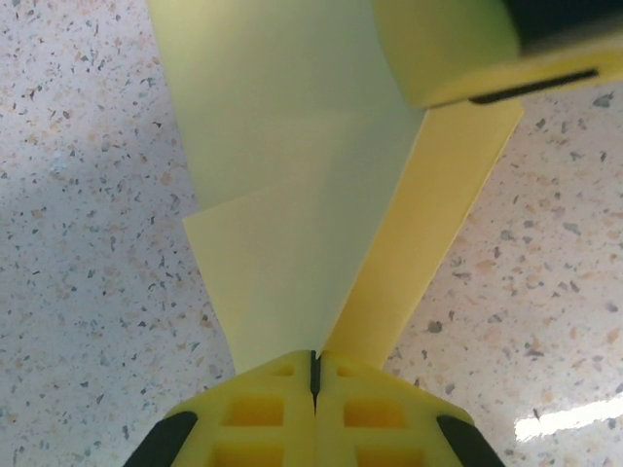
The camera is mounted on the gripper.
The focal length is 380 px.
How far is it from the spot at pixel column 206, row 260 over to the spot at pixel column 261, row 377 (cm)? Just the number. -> 5.3
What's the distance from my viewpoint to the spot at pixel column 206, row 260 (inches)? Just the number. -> 4.7
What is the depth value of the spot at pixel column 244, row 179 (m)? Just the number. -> 0.117
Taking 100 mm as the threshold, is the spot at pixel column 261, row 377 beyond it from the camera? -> No.
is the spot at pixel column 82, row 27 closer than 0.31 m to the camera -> Yes.
